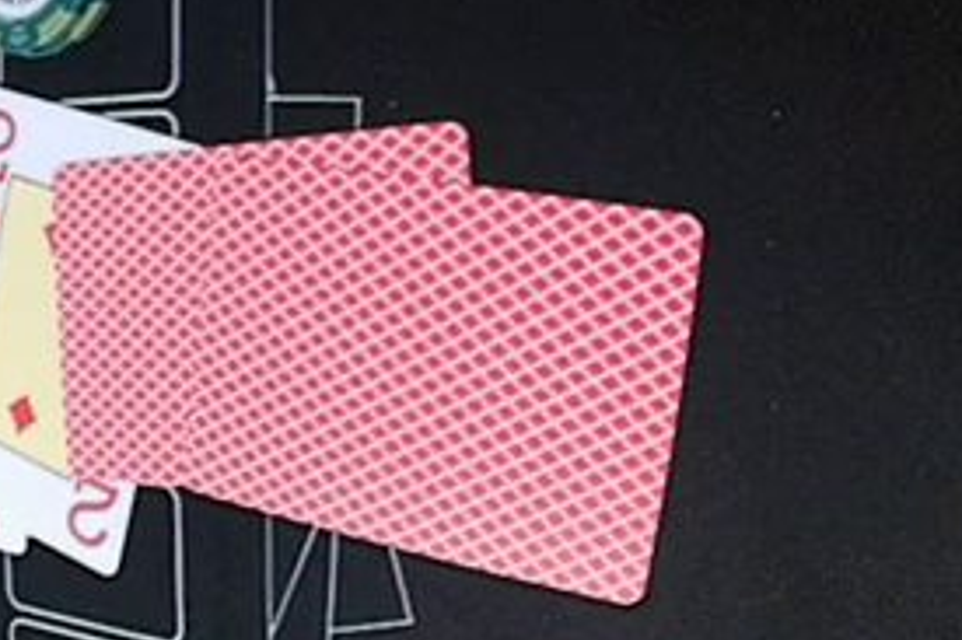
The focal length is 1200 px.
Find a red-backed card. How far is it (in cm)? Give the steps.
Position in the image: (442, 375)
Opposite edges: (409, 552), (462, 188)
Apparent span = sqrt((462 - 409)**2 + (552 - 188)**2) = 368 px
True span ~ 6.3 cm
Distance = focal length * true span / apparent span = 1200 * 6.3 / 368 = 20.5 cm
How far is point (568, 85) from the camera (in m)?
0.19
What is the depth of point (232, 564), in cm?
22.0
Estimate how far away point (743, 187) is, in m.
0.17
